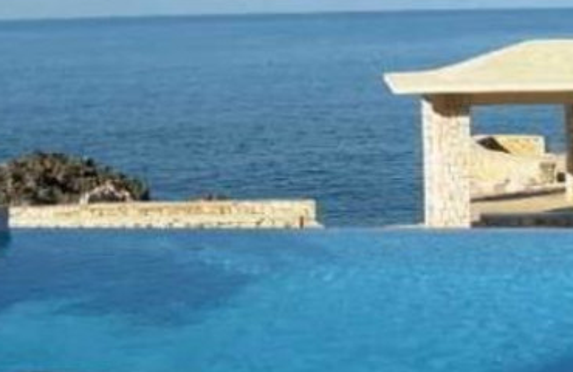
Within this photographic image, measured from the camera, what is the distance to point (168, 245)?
9662mm

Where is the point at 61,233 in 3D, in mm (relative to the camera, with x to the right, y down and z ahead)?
(-1694, 354, 10021)

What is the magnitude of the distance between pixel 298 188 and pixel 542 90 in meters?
13.9

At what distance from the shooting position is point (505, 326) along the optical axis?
23.3 ft

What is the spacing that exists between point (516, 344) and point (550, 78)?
12520 millimetres

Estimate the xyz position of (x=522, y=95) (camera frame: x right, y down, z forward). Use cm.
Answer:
(343, -132, 1881)

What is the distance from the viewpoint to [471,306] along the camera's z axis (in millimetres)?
7561

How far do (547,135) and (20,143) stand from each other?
18.3 metres

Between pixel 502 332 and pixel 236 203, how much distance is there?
7.66 meters

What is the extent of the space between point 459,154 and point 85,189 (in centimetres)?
597

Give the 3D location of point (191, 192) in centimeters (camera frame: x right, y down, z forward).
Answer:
(-228, 16, 3173)

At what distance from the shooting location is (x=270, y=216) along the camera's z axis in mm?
14406

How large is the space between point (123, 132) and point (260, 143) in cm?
632

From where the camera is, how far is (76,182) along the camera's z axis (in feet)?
69.3

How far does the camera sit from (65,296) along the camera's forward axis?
8175mm

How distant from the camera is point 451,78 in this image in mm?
18779

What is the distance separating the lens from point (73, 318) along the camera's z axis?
7.64 metres

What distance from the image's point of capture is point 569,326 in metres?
7.04
